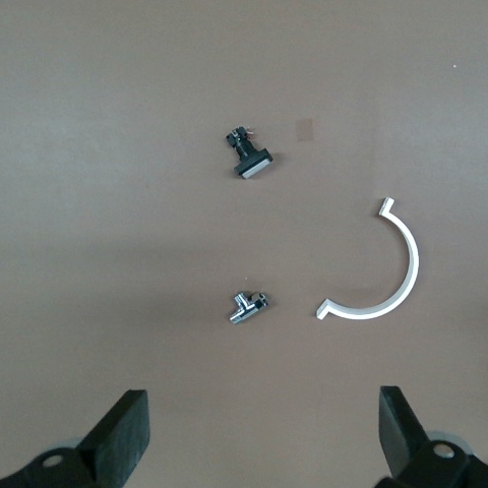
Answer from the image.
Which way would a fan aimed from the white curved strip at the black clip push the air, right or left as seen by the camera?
left
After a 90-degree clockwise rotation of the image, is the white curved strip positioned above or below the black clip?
below
